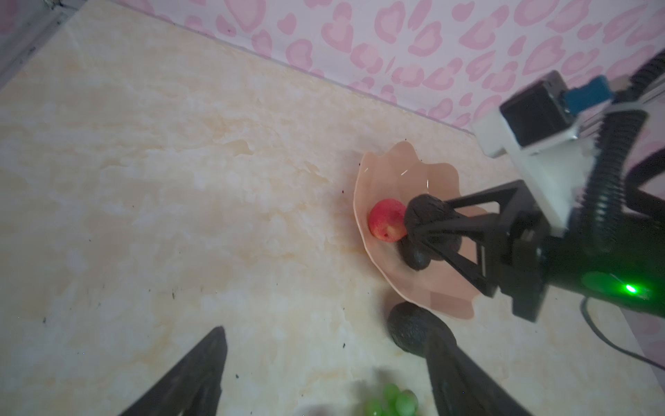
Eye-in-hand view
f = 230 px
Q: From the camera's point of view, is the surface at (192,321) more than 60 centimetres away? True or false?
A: False
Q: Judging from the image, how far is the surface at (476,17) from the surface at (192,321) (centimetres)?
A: 64.4 centimetres
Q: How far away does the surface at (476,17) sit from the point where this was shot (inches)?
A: 17.3 inches
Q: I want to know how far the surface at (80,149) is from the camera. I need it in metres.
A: 0.269 metres
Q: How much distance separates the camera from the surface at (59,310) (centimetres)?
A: 20.6 centimetres
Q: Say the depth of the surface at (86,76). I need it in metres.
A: 0.311 metres
